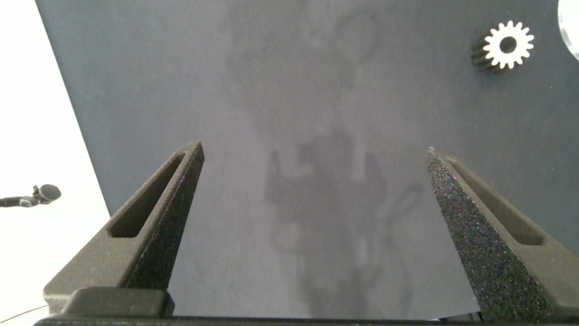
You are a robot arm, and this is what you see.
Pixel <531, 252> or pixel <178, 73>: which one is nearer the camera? Pixel <531, 252>
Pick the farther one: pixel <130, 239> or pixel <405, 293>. Pixel <405, 293>
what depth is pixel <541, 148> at 0.30 metres
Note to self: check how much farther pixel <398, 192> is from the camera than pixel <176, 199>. 0.23 metres
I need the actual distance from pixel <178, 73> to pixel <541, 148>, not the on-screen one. 0.40 metres
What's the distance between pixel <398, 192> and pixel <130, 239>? 0.30 metres
